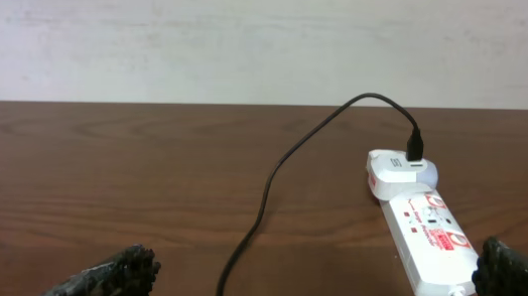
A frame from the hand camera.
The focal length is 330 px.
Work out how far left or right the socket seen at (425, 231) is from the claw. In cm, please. Right 10.9 centimetres.
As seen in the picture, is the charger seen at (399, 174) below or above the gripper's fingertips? Above.
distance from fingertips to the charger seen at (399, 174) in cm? Approximately 25.7 centimetres.
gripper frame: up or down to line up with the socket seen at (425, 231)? Down.
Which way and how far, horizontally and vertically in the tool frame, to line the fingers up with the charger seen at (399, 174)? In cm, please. Right 9.2 centimetres; down 8.6 centimetres.
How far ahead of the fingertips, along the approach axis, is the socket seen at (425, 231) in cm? Approximately 17.7 centimetres.
